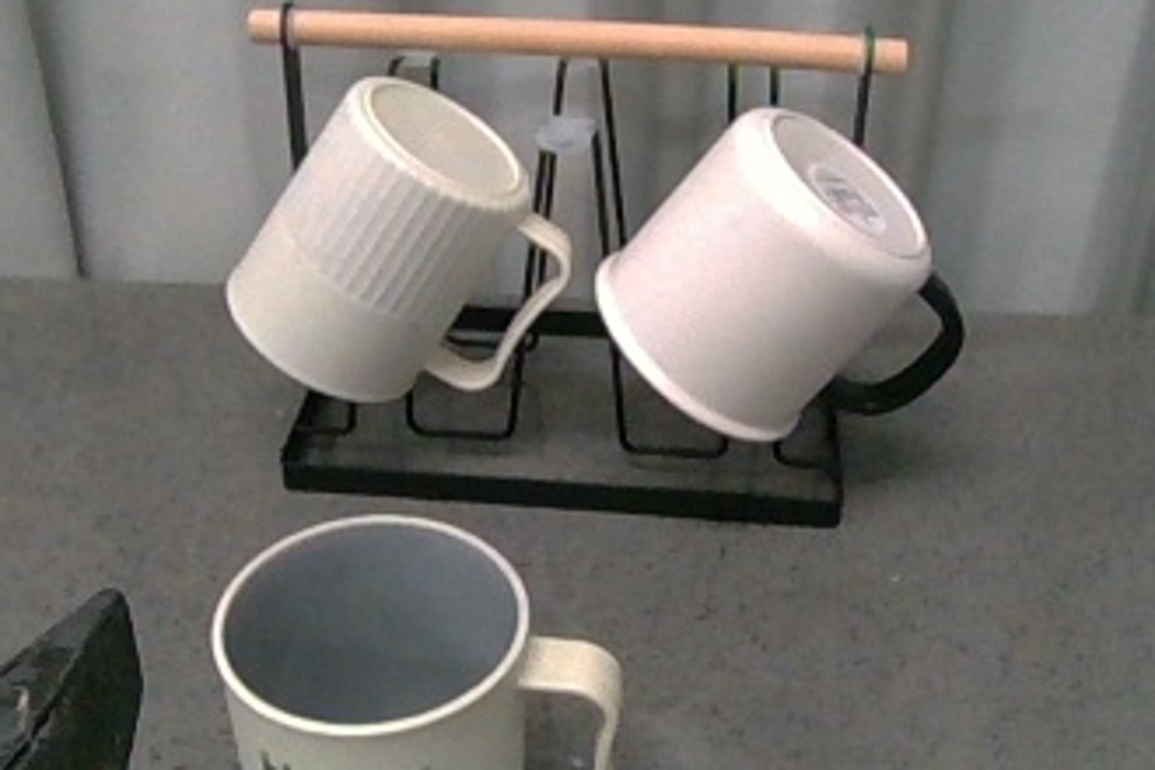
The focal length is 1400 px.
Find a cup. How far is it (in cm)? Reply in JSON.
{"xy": [376, 649], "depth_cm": 42.9}
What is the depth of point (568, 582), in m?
0.524
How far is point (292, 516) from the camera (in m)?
0.558
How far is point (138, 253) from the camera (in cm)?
72.8
